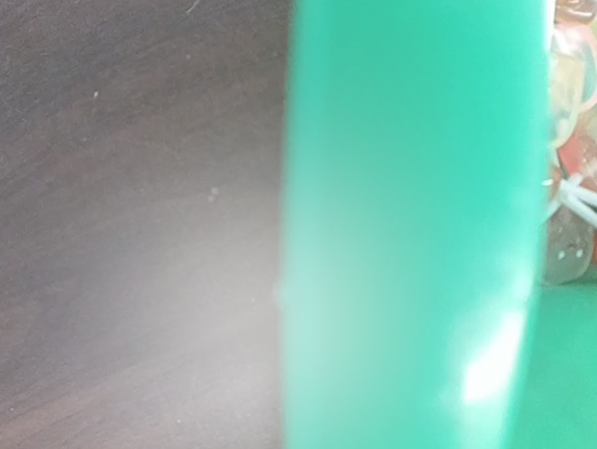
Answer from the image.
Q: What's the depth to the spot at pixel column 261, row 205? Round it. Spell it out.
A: twelve centimetres
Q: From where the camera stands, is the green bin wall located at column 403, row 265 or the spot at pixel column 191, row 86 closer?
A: the green bin wall located at column 403, row 265
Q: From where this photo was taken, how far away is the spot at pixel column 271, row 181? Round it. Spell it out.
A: twelve centimetres
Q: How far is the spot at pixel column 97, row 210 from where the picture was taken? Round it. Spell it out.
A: twelve centimetres
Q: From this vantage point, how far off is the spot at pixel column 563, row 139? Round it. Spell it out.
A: ten centimetres
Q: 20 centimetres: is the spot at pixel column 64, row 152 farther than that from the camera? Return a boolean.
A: false
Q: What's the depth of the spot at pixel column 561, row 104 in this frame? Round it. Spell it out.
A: ten centimetres
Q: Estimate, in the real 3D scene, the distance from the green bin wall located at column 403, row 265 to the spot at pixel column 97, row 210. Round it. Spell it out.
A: eleven centimetres
